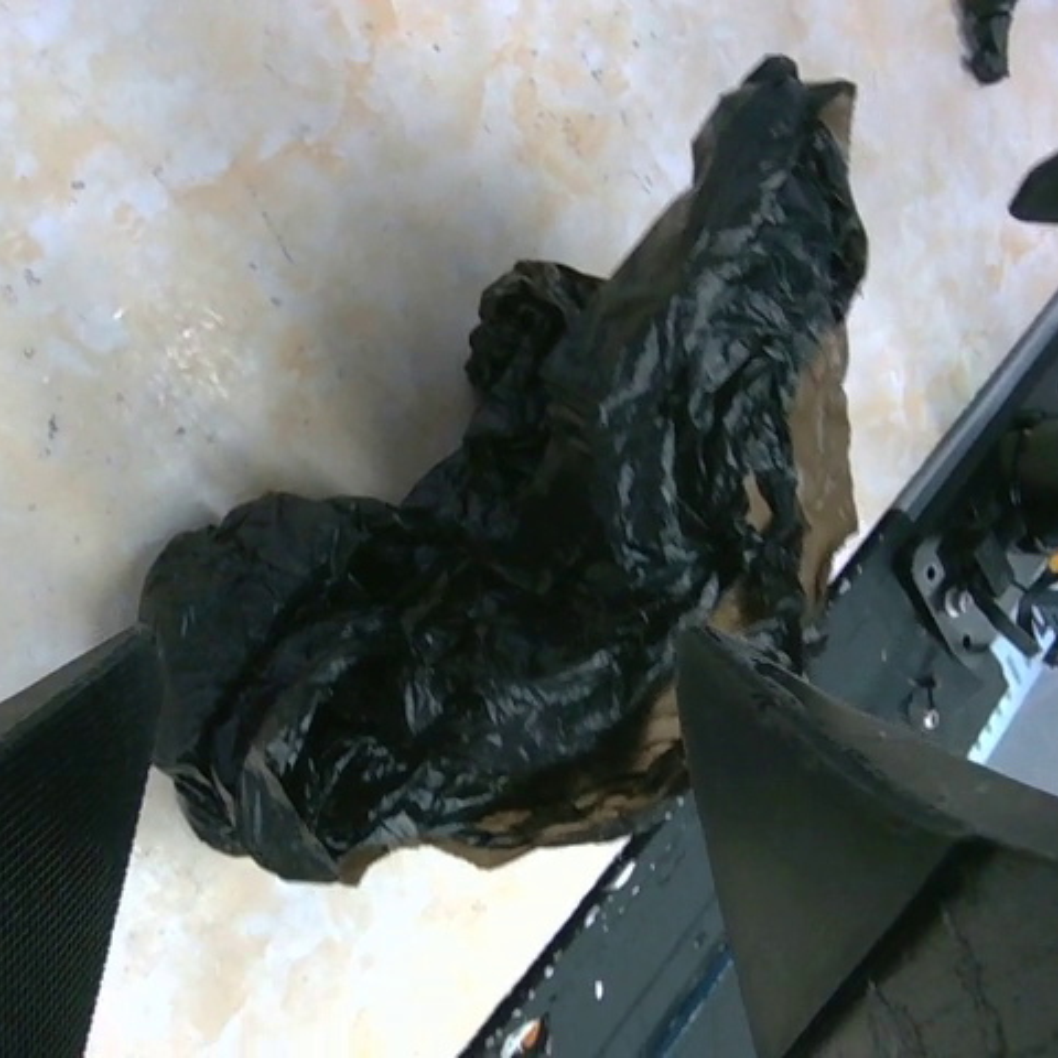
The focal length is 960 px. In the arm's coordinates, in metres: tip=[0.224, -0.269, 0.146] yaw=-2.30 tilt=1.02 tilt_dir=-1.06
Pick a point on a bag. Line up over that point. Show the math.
Bag: at (527, 594)
Where the gripper would land: (243, 632)
Gap right in the image ≈ 0.053 m
Gap up in the image ≈ 0.010 m
Image right, in the arm's axes = (cos(yaw), sin(yaw)) = (cos(-2.30), sin(-2.30)) = (-0.666, -0.746)
Image up, in the arm's axes = (-sin(yaw), cos(yaw)) = (0.746, -0.666)
Move = gap right × image right + gap up × image up = 0.053 × (-0.666, -0.746) + 0.010 × (0.746, -0.666) = (-0.028, -0.046) m
Goal = tip + move = (0.224, -0.269) + (-0.028, -0.046) = (0.196, -0.315) m
Length of the move = √((-0.028)² + (-0.046)²) = 0.054 m
Lined up to begin with (within 0.02 m)? 0.054 ≥ 0.02, so no
